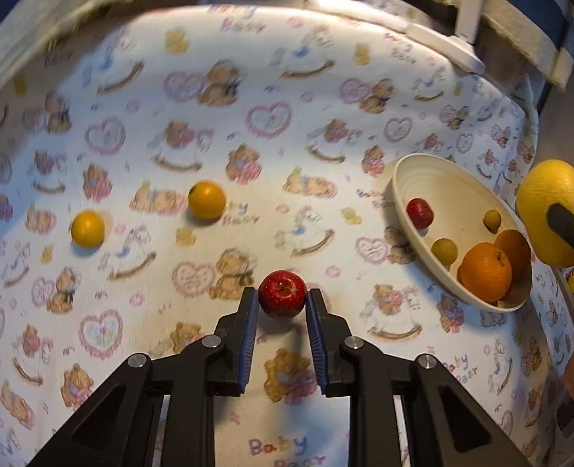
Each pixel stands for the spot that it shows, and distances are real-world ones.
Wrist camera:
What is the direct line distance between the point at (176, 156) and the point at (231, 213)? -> Straight line: 0.066 m.
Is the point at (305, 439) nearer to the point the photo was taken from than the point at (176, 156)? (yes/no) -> yes
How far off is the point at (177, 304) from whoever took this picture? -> 0.136 m.
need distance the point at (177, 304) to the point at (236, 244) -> Around 0.059 m, point to point.
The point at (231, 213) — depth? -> Roughly 0.186 m from the viewpoint.
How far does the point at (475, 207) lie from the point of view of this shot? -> About 0.234 m from the camera.
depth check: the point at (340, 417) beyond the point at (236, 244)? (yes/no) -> no
